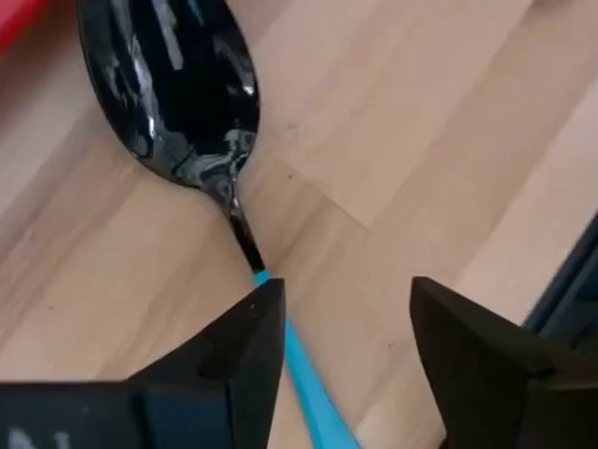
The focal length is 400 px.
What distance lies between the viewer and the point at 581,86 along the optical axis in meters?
0.167

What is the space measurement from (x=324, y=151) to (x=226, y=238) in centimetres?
4.3

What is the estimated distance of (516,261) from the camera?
6.69 inches

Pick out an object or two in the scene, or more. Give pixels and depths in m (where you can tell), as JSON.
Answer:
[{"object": "blue handle", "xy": [290, 343]}, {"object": "blue-handled spoon", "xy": [178, 87], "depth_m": 0.100}]

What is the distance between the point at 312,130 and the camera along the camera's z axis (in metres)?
0.132

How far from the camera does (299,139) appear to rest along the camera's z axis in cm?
13.1

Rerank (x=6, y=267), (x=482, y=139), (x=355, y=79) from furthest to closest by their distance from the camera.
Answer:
1. (x=482, y=139)
2. (x=355, y=79)
3. (x=6, y=267)

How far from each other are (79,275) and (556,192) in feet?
0.609

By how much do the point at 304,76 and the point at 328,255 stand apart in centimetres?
5.9

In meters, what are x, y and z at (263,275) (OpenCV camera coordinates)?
(-0.011, 0.016, 0.127)

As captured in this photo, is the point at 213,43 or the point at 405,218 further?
the point at 405,218

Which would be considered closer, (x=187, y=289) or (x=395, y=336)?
(x=187, y=289)

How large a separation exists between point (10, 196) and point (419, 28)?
13.6 cm

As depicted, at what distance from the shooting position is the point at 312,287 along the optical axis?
140mm

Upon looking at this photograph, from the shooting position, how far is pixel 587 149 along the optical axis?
0.173 m

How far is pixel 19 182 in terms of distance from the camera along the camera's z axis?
109 millimetres

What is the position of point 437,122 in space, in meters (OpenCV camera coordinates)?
(0.051, -0.037, 0.146)

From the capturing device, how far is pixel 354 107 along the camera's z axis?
13.5 centimetres
